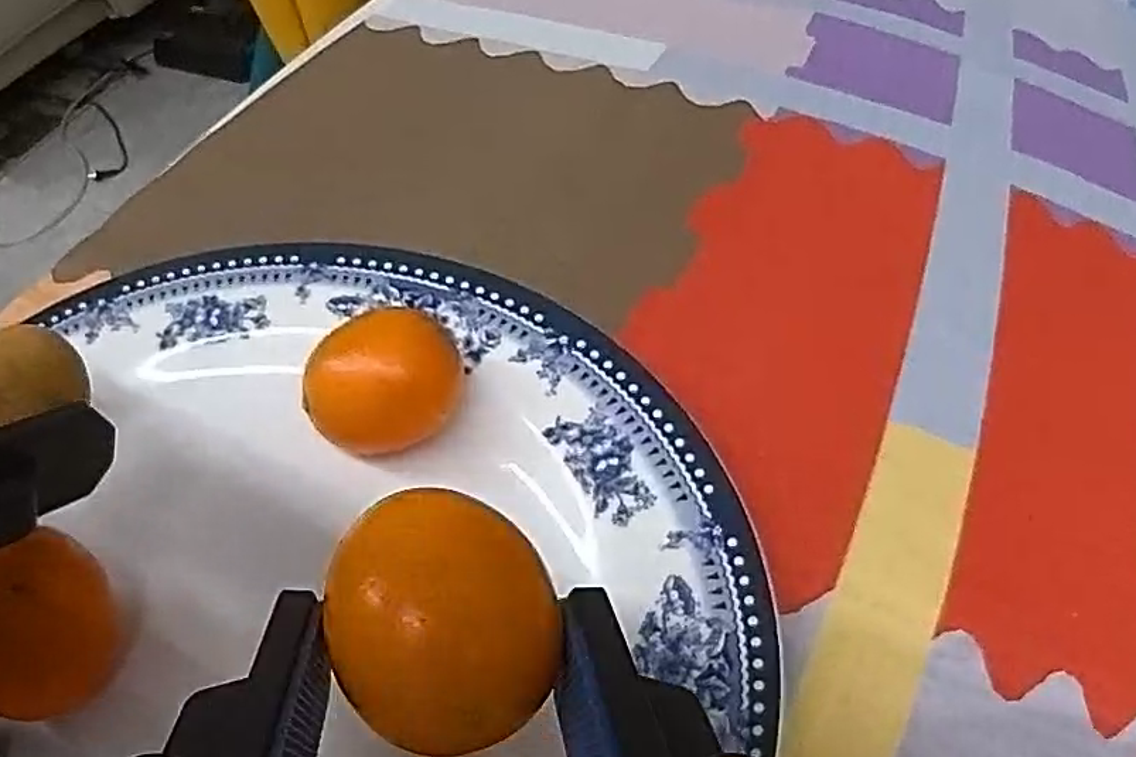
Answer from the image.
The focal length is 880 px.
gripper opening for the fruit located at (439, 596):
3 cm
depth to the fruit located at (439, 596):
10 cm
